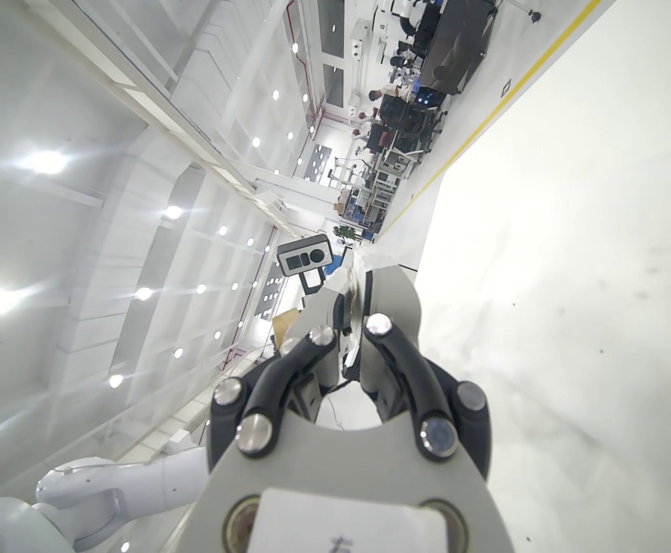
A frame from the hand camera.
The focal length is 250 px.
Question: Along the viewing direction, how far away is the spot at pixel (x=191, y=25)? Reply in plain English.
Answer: 2.89 metres or so.

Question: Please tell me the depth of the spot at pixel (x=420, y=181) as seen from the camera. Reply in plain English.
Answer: It's about 4.21 metres away.

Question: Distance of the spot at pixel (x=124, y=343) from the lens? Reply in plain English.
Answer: Roughly 3.46 metres from the viewpoint.

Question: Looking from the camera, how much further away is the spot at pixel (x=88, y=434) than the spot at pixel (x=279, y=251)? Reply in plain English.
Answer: by 2.75 metres

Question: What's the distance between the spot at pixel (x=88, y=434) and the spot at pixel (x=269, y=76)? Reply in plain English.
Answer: About 6.33 metres.

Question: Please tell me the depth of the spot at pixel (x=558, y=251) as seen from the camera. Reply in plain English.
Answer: About 0.23 metres.

